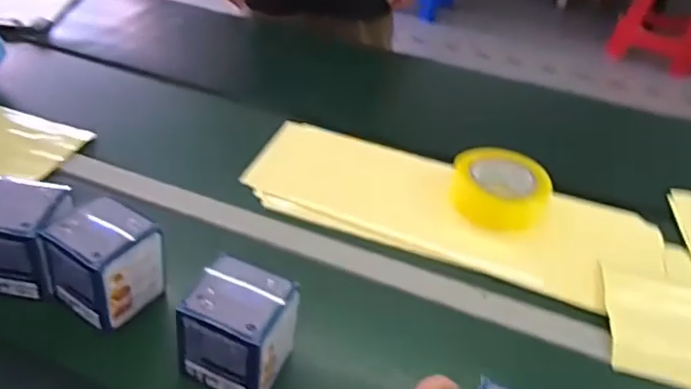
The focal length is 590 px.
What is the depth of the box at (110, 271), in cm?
58.9
